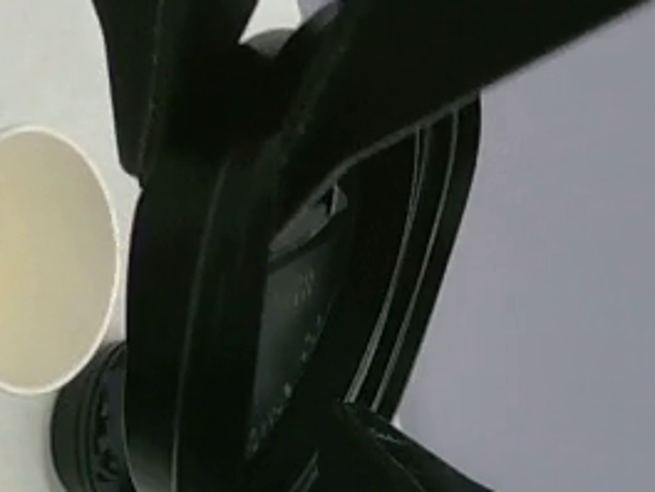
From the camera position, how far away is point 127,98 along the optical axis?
11.7 centimetres

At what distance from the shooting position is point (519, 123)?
70.5 centimetres

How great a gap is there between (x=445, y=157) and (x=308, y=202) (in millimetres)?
65

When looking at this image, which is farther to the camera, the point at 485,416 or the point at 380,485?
the point at 485,416

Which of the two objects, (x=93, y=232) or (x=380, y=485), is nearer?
(x=380, y=485)

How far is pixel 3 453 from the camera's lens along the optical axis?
1.379 feet

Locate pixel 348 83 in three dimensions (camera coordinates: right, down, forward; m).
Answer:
(0.002, -0.016, 0.098)

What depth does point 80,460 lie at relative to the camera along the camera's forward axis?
1.463ft

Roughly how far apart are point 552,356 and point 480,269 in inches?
3.61

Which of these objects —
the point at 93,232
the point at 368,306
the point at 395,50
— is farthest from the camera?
the point at 93,232

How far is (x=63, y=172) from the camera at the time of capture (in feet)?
1.09

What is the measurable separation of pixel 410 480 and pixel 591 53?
1.944ft

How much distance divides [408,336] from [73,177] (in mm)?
188

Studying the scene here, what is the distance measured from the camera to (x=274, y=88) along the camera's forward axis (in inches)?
4.59

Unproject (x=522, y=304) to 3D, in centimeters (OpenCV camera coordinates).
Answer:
(14.6, 4.6, 79.0)

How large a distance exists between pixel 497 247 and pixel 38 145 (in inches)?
19.82

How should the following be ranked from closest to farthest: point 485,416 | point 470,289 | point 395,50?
point 395,50 → point 470,289 → point 485,416

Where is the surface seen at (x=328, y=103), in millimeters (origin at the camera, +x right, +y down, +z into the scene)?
(0, -14, 101)

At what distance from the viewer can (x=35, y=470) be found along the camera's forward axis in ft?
1.44

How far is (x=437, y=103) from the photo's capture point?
0.312ft

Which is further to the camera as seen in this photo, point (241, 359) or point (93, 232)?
point (93, 232)

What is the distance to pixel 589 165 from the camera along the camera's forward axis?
0.70 m

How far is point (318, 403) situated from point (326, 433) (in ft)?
0.12
